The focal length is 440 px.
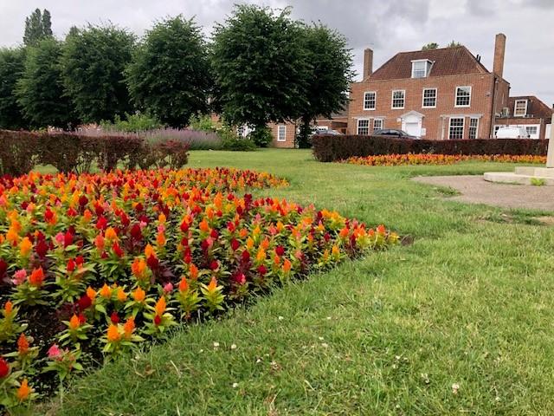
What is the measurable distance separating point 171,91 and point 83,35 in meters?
10.1

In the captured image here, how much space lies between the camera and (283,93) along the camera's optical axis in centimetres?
2403

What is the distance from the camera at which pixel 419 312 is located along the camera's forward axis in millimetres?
2414

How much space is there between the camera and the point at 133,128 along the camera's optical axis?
2266 cm

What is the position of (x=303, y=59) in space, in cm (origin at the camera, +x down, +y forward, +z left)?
(-842, 2508, -150)

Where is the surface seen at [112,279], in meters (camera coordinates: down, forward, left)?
(0.43, 2.63, 0.98)

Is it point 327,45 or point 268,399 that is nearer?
point 268,399

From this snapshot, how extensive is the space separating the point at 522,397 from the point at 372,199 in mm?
4464

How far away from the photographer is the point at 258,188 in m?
7.22

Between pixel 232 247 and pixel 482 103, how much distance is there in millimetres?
37367

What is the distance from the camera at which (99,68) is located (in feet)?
98.8

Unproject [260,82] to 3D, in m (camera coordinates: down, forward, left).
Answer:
(-6.77, 23.92, 0.91)

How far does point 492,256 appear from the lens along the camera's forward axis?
341 cm

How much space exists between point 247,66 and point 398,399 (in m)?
23.3

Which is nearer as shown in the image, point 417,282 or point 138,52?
point 417,282

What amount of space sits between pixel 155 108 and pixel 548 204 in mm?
23499

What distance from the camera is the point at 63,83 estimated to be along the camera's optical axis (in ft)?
105

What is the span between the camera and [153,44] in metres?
26.0

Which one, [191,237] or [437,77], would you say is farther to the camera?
[437,77]

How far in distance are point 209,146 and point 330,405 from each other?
21.2m

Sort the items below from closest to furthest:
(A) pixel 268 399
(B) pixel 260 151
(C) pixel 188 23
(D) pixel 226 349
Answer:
1. (A) pixel 268 399
2. (D) pixel 226 349
3. (B) pixel 260 151
4. (C) pixel 188 23

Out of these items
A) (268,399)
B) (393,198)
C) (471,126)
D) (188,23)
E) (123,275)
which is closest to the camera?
(268,399)

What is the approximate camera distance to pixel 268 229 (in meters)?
3.53
